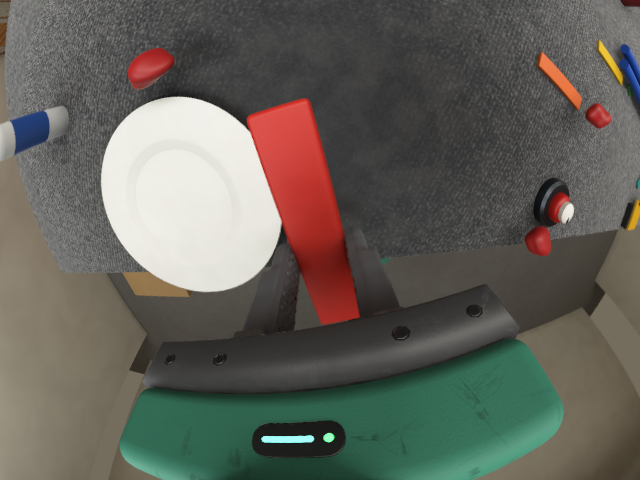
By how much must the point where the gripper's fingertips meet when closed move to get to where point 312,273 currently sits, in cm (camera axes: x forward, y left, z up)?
(-0.2, 0.5, -1.5)

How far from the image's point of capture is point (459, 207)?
35.7 cm

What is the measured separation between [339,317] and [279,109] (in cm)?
14.1

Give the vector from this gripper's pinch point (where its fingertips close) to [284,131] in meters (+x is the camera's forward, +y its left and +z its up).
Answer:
(-0.046, 0.017, 0.057)

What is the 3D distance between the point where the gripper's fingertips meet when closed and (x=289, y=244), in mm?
20

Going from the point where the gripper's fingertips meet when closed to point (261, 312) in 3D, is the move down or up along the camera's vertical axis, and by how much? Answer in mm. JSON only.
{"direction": "down", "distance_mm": 24}

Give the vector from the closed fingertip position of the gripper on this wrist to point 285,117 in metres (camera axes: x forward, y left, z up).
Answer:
(-0.049, 0.017, 0.063)

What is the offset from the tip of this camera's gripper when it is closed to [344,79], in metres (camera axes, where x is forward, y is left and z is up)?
(0.110, -0.030, 0.208)

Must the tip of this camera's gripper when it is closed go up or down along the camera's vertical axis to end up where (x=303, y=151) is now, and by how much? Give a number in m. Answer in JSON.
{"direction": "up", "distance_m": 0.048}

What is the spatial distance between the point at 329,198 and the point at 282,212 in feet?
0.085

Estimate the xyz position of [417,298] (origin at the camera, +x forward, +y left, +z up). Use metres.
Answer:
(1.654, -0.709, -0.425)

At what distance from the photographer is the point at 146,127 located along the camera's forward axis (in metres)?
0.265

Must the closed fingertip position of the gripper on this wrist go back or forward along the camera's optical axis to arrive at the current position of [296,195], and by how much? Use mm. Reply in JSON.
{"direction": "back", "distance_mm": 29}

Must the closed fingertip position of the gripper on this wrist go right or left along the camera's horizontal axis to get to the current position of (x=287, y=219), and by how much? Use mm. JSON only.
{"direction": "left", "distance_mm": 18}

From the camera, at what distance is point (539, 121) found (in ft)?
0.873

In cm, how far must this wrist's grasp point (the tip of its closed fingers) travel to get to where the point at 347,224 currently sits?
22.5

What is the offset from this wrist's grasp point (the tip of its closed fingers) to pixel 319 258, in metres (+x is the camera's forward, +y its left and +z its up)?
(-0.008, 0.001, -0.005)

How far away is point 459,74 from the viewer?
0.248m

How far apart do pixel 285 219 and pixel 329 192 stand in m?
0.028

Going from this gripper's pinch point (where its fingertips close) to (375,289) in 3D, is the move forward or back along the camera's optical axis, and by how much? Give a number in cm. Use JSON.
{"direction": "back", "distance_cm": 6.2}
